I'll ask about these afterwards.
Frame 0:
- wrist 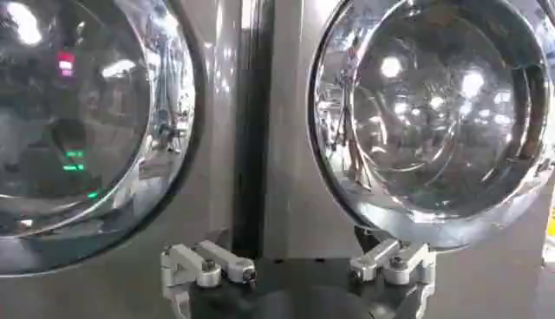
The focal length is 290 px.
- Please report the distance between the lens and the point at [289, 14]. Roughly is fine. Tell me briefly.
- I'd say 532 millimetres.
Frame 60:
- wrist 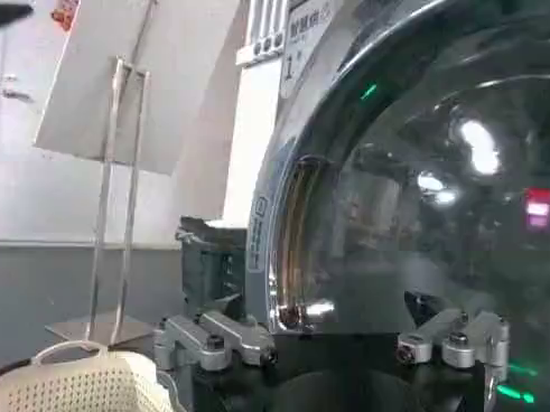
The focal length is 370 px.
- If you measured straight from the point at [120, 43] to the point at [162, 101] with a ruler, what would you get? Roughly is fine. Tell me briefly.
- My estimate is 291 millimetres.
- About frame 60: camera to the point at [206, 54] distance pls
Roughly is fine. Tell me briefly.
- Roughly 1839 millimetres.
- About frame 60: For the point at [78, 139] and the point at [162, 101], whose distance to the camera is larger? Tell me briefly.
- The more distant is the point at [162, 101].
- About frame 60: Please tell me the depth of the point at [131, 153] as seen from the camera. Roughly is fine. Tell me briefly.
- The depth is 1667 millimetres.
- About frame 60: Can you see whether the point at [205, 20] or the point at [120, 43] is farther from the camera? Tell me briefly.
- I think the point at [205, 20].
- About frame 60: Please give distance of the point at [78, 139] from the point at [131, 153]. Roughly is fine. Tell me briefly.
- That's roughly 217 millimetres.
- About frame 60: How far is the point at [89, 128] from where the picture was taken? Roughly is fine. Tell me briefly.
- 1518 millimetres or so.
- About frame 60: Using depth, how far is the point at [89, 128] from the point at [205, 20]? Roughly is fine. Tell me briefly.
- I'd say 738 millimetres.
